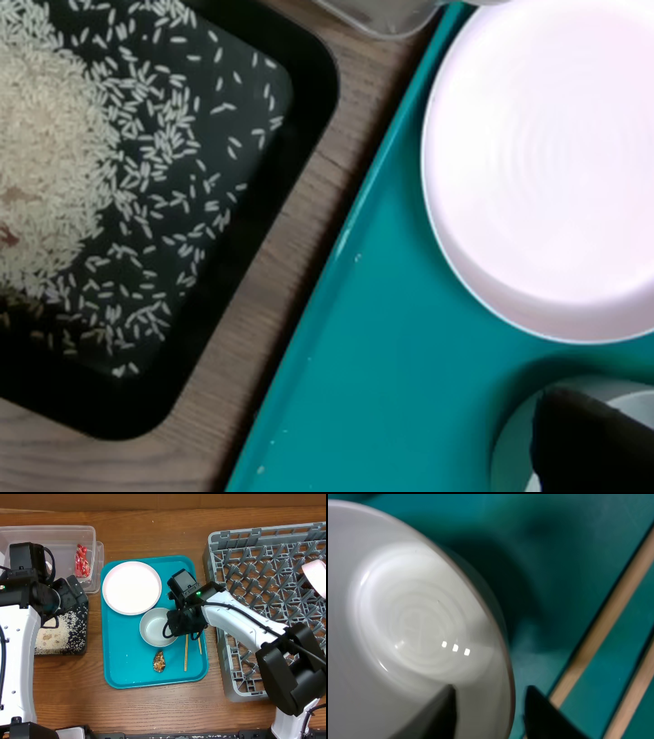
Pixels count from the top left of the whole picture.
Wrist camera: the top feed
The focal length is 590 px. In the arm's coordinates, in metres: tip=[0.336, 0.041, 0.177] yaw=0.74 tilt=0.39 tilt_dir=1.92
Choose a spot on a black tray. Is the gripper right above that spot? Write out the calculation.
Black tray: at (276, 68)
Going straight down, the gripper lands at: (193, 234)
Offset right in the image ≈ 0.038 m
Offset up in the image ≈ 0.077 m
Image right, in the arm's axes = (cos(yaw), sin(yaw)) = (cos(0.74), sin(0.74)) = (0.738, 0.674)
Image up, in the arm's axes = (-sin(yaw), cos(yaw)) = (-0.674, 0.738)
Move = offset right × image right + offset up × image up = 0.038 × (0.738, 0.674) + 0.077 × (-0.674, 0.738) = (-0.024, 0.082) m
Goal = tip + move = (0.336, 0.041) + (-0.024, 0.082) = (0.312, 0.123) m
Distance to move = √((-0.024)² + 0.082²) = 0.085 m
Lined up (within 0.02 m)? 0.085 ≥ 0.02, so no
